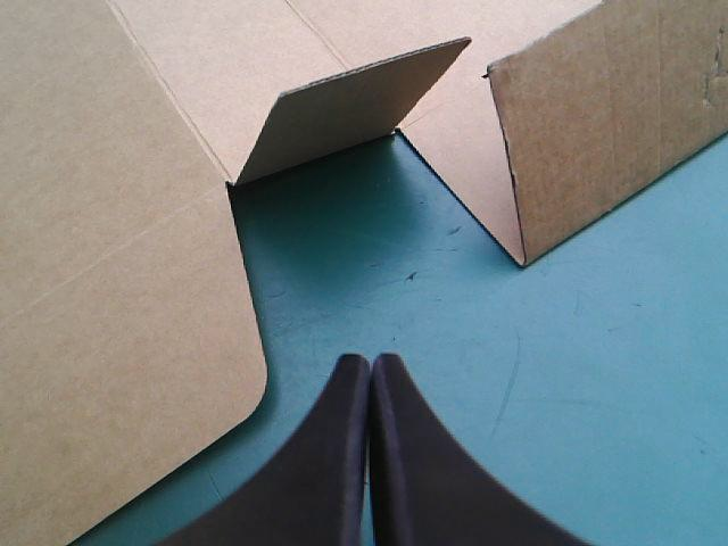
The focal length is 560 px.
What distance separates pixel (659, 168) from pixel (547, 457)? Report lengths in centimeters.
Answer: 15.4
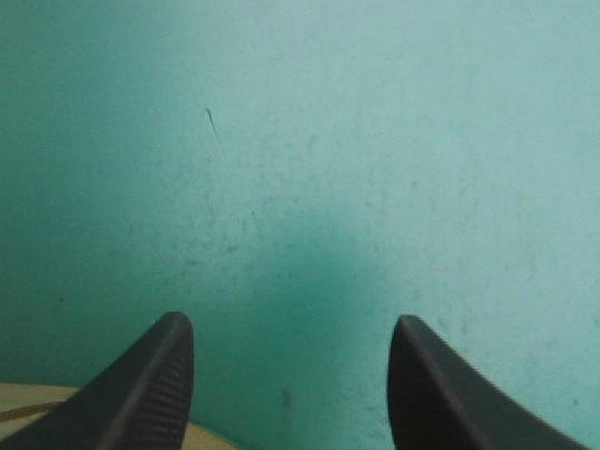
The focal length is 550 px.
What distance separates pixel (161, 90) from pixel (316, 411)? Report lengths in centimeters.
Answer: 17.2
